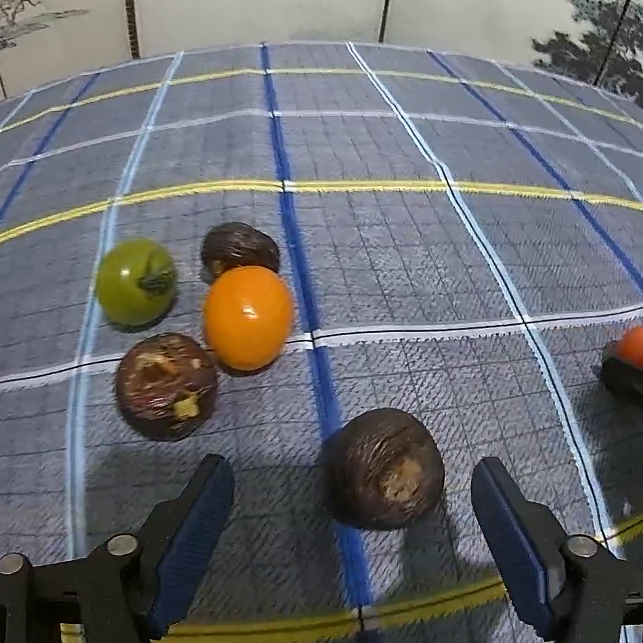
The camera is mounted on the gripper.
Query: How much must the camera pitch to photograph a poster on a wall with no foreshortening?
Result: ~53 degrees
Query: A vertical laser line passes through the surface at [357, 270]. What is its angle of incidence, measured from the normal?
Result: ~0 degrees
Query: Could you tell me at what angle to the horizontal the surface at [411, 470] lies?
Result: ~25 degrees
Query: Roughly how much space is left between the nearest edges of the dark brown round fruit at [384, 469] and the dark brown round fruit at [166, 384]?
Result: ~4.3 cm
